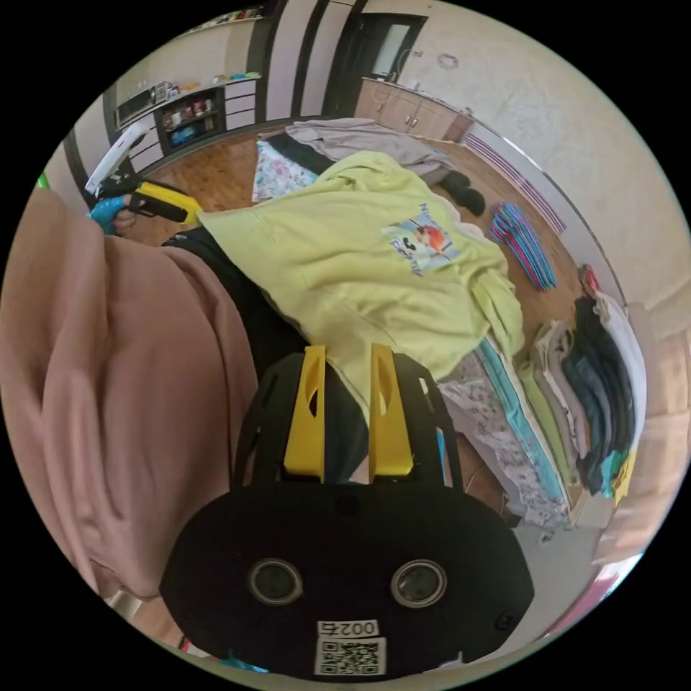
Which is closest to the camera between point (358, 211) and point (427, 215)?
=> point (358, 211)
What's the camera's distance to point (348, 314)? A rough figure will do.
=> 11 inches
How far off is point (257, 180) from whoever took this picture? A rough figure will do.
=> 30 inches
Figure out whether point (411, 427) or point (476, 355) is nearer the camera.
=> point (411, 427)
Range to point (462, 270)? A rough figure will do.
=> 18 inches
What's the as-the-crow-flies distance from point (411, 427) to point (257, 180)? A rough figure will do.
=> 49 inches
